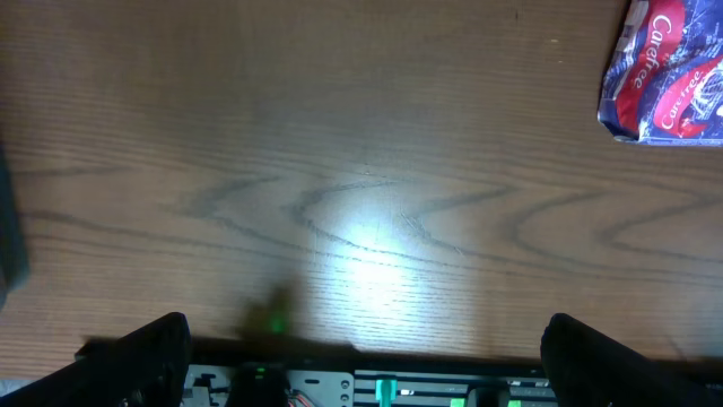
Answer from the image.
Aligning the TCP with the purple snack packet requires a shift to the right.
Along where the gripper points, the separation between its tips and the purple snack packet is 22.3 centimeters.
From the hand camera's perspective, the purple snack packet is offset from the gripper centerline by 2.0 centimeters up.
